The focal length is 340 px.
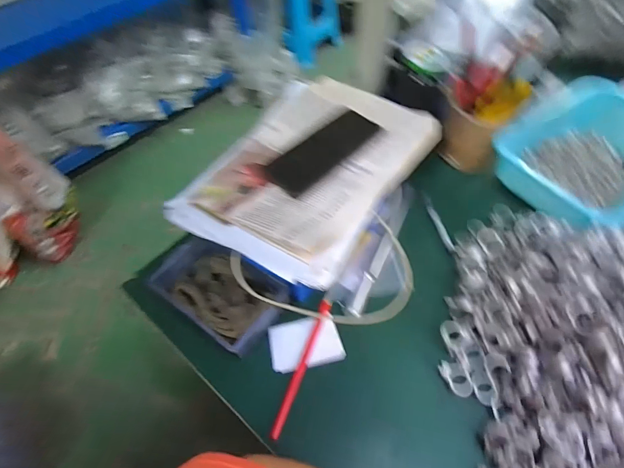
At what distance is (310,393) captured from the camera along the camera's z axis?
1.279 ft

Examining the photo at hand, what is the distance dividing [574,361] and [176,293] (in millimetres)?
430

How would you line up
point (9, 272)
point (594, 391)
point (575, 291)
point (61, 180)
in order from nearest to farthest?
point (594, 391)
point (575, 291)
point (61, 180)
point (9, 272)

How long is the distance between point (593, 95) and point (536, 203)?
244 mm

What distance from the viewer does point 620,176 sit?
0.51m

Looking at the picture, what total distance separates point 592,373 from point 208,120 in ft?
6.27

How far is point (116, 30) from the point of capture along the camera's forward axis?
4.790 ft

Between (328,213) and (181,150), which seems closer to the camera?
(328,213)

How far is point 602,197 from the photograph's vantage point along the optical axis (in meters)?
0.50

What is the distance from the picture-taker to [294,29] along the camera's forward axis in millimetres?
1816

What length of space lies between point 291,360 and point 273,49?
6.023ft

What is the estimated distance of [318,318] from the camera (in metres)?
0.42

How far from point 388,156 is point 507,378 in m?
0.29

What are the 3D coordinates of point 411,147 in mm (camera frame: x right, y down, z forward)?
(130, -112, 448)

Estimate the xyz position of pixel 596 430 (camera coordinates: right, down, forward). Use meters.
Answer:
(0.271, 0.188, 0.318)

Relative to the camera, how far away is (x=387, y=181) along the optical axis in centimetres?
43.0

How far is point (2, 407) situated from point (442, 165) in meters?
1.47

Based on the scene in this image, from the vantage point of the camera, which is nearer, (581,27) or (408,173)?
(408,173)

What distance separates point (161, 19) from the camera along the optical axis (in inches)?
61.75

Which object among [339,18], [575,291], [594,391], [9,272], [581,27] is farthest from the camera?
[339,18]

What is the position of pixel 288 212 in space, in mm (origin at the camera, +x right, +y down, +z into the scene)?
(-27, -24, 394)

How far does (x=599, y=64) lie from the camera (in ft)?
2.25
